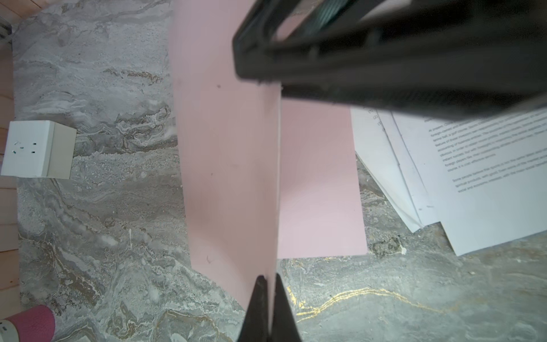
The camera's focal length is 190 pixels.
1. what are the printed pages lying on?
the grey marbled surface
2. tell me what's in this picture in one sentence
a dark gripper reaches over a grey marbled surface with pale pink sheets, some white printed pages on the right and a small white boxy object on the left.
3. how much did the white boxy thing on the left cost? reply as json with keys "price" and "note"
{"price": null, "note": "can't tell the price from a photo"}
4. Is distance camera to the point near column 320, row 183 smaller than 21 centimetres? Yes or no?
No
